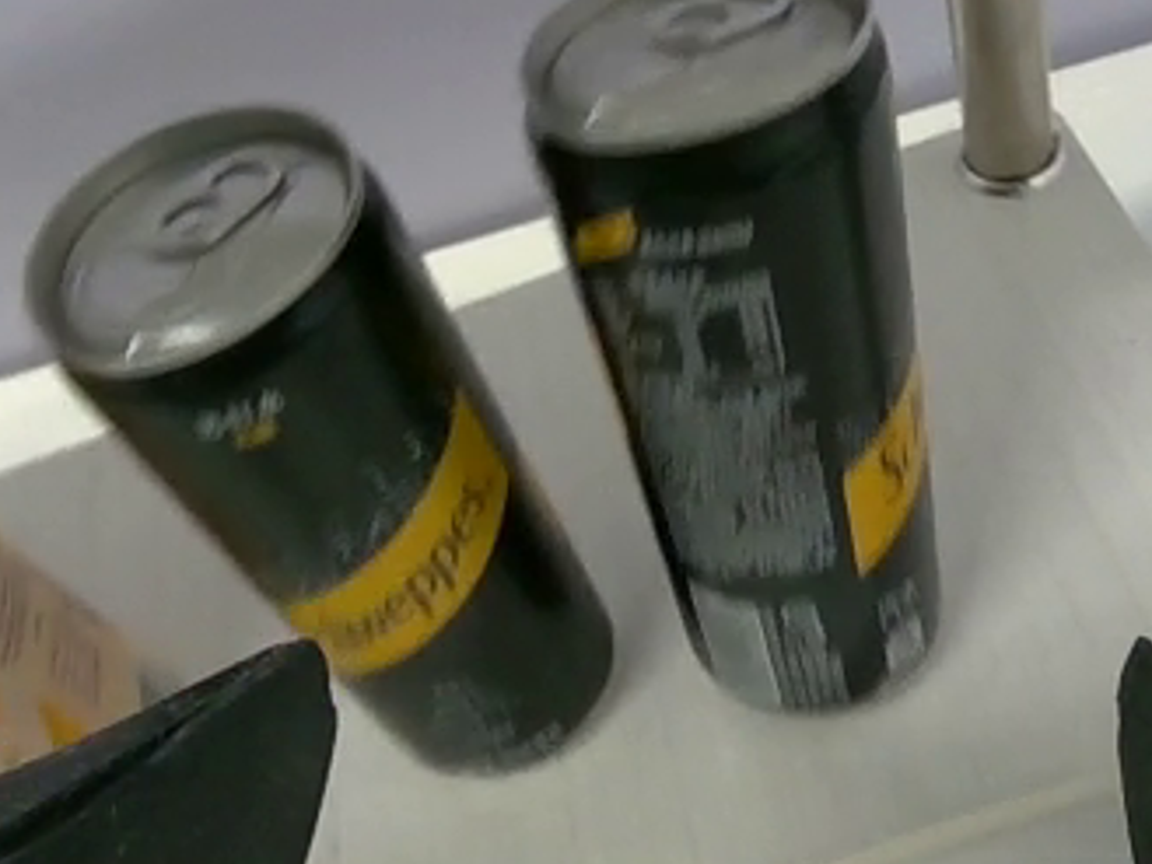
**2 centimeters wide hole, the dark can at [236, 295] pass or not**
No.

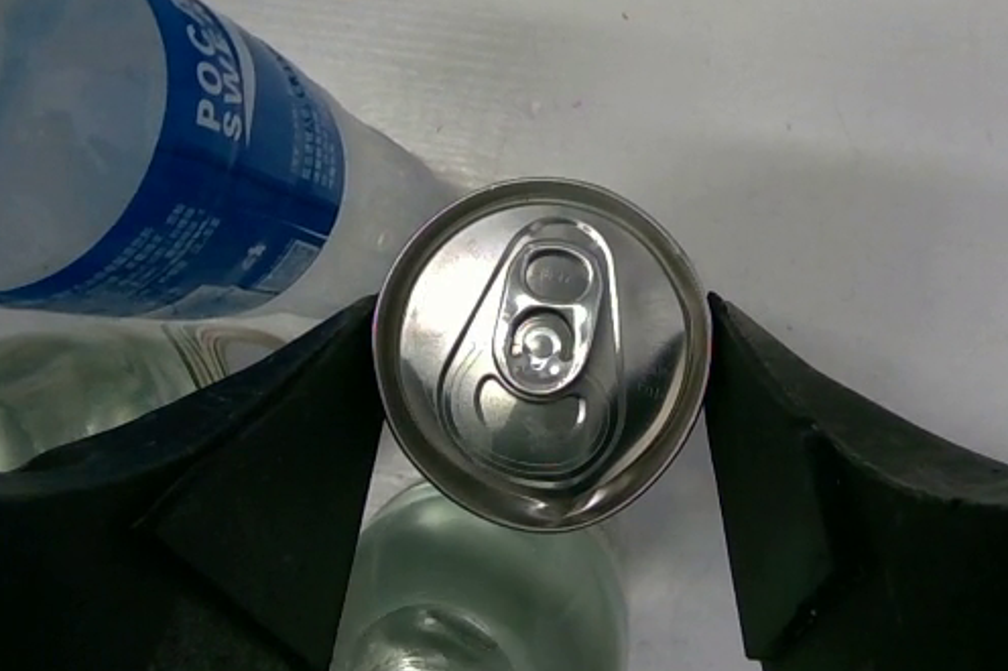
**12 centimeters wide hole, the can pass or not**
Yes.

